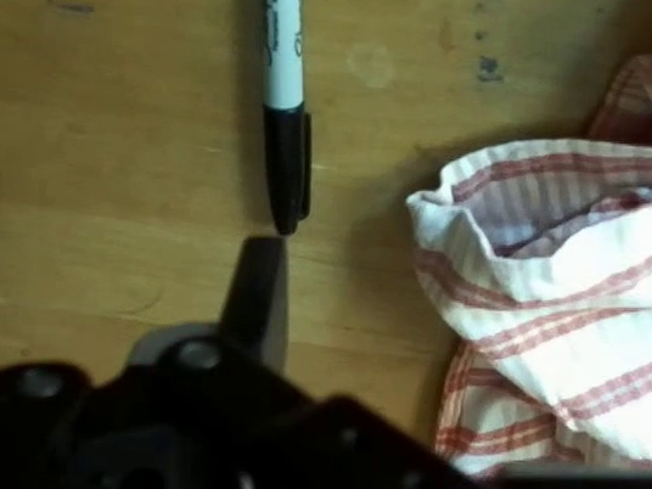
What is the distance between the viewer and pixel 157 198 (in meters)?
0.307

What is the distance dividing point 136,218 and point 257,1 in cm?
9.3

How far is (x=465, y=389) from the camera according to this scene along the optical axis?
0.341 m

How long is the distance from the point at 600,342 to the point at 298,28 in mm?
139

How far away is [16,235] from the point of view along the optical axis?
1.053 feet

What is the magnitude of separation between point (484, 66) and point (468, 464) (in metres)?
0.163

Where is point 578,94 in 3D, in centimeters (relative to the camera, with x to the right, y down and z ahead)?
(7.8, -4.6, 27.0)

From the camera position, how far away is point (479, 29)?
26.1 cm

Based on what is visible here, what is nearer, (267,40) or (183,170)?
(267,40)

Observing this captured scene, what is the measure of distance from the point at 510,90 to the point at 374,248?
2.97 inches

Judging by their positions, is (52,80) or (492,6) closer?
(492,6)

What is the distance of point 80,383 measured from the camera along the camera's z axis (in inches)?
4.37

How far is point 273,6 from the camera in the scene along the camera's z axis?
251 millimetres

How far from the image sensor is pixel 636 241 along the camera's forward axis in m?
0.261

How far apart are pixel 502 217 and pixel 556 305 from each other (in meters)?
0.038

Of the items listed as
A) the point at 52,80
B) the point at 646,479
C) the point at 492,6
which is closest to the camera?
the point at 646,479

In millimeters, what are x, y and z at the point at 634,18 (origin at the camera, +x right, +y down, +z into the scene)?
(90, -66, 254)

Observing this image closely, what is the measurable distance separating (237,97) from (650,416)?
0.169m

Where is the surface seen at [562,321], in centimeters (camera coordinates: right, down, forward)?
(7.5, 2.4, 28.3)

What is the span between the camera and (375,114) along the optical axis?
28.2cm

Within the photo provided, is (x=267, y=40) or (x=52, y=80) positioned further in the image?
(x=52, y=80)

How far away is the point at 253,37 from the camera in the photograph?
268mm

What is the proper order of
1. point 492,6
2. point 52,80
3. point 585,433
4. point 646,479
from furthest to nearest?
1. point 585,433
2. point 52,80
3. point 492,6
4. point 646,479
